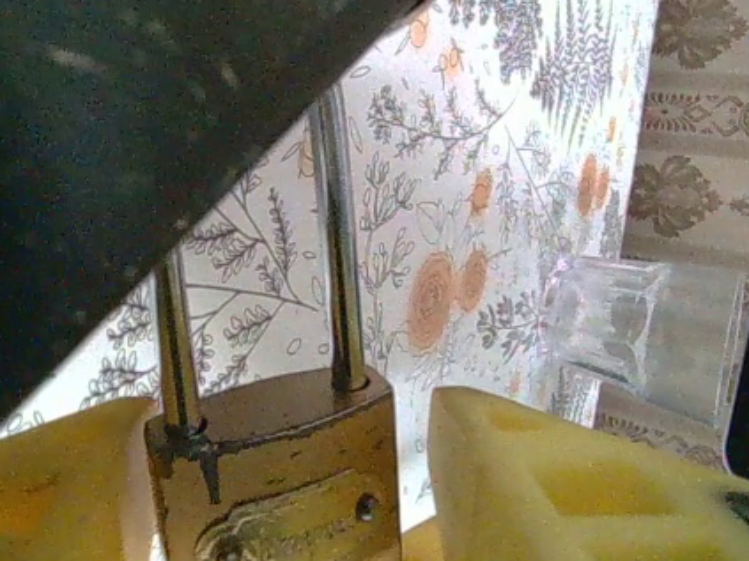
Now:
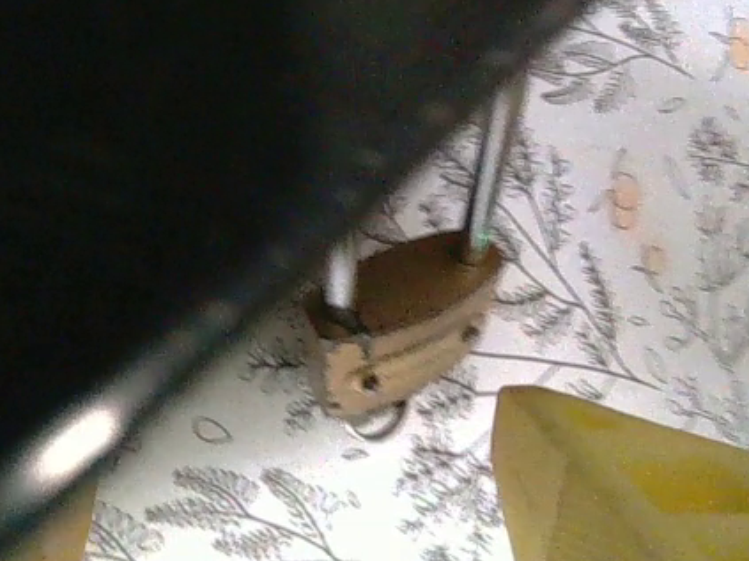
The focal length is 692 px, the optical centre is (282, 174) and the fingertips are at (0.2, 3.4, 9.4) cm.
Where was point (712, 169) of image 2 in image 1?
[384, 129]
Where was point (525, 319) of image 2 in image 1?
[215, 253]
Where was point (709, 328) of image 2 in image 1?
[363, 260]
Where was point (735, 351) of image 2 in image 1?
[379, 278]
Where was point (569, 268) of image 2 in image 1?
[257, 209]
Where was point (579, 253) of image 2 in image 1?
[268, 197]
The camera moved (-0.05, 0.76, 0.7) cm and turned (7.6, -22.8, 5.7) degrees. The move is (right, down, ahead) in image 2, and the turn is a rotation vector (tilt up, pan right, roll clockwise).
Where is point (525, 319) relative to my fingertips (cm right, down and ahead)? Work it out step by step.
In image 1: (215, 253)
Lens distortion: small
Corrected for the turn = (215, 253) rotated by (-7.6, 22.8, -5.7) degrees = (513, 347)
Shift in y = 347 - 319 = 28 px
Pixels from centre = 347 - 174 = 173 px
Depth = (focal length * move down - pixels from centre * move ahead) / shift = (692 * 0.76 - 173 * 0.7) / 28 = (525.92 - 121.1) / 28 = 404.82 / 28 = 14.5 cm
Right of the camera = (x - centre x) * depth / focal length = (525 - 282) * 14.5 / 692 = 5.1 cm
Down from the camera = (y - centre y) * depth / focal length = (319 - 174) * 14.5 / 692 = 3.0 cm
From the fingertips = (right, down, depth) - fingertips = (5.1, 3.0, 14.5) - (0.2, 3.4, 9.4) = (4.9, -0.4, 5.1) cm
Would the fingertips close on that exact spot? no
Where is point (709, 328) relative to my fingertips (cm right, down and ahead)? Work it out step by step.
In image 1: (363, 260)
Lens distortion: small
Corrected for the turn = (363, 260) rotated by (-7.6, 22.8, -5.7) degrees = (696, 351)
Shift in y = 351 - 328 = 23 px
Pixels from centre = 351 - 174 = 177 px
Depth = (focal length * move down - pixels from centre * move ahead) / shift = (692 * 0.76 - 177 * 0.7) / 23 = (525.92 - 123.9) / 23 = 402.02 / 23 = 17.5 cm
Right of the camera = (x - centre x) * depth / focal length = (709 - 282) * 17.5 / 692 = 10.8 cm
Down from the camera = (y - centre y) * depth / focal length = (328 - 174) * 17.5 / 692 = 3.9 cm
From the fingertips = (right, down, depth) - fingertips = (10.8, 3.9, 17.5) - (0.2, 3.4, 9.4) = (10.6, 0.5, 8.1) cm
Would the fingertips close on that exact spot? no
